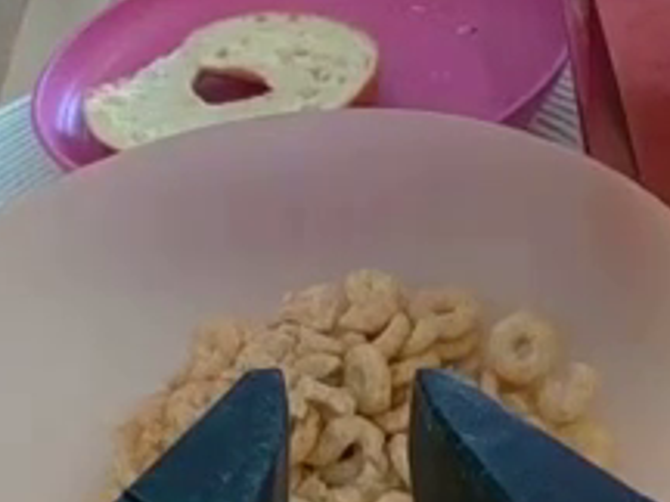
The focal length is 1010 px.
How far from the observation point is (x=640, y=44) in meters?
0.20

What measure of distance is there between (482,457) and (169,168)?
0.17 m

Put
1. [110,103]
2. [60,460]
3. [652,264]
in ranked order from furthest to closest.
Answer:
[110,103] → [60,460] → [652,264]

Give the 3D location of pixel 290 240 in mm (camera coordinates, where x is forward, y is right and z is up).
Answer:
(248, -11, 3)

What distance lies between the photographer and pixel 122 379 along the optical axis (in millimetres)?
239

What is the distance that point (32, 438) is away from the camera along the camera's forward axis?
22.3cm

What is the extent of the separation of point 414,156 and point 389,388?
0.178ft

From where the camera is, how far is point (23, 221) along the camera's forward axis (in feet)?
0.75

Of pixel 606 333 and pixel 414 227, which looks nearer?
pixel 606 333

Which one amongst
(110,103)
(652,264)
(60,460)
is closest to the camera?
(652,264)

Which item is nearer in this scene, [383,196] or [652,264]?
[652,264]

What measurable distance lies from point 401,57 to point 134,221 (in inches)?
6.69

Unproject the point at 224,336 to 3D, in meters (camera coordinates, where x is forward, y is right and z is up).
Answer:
(0.242, -0.027, -0.020)

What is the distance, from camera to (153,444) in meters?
0.23

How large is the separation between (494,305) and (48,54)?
300 millimetres

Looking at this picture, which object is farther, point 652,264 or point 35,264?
point 35,264

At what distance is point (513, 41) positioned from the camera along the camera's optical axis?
0.36 m

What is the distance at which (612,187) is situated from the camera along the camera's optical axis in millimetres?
208

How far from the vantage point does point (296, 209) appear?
0.807ft

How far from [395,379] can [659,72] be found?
84 mm

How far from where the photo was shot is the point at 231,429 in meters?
0.09

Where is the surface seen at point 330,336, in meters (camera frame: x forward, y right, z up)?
(0.235, -0.001, -0.020)

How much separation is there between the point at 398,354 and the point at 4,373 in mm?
88
